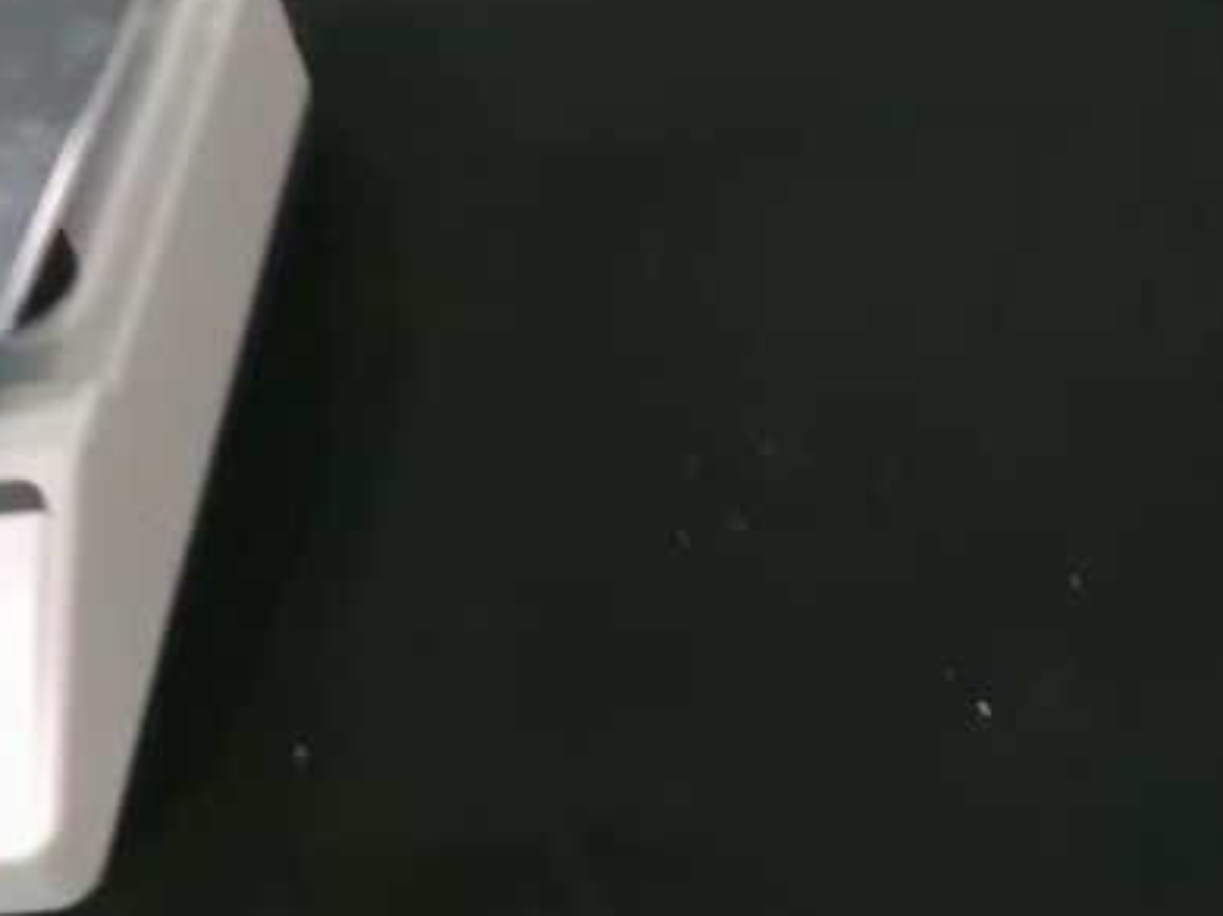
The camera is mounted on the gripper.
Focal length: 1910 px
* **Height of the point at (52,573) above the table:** 47 millimetres
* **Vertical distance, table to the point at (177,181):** 52 millimetres
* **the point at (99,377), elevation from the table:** 56 millimetres
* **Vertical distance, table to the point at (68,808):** 27 millimetres
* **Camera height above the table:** 300 millimetres
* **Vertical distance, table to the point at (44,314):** 66 millimetres
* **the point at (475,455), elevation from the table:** 0 millimetres
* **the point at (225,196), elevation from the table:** 33 millimetres
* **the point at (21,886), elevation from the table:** 20 millimetres
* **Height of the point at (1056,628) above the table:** 0 millimetres
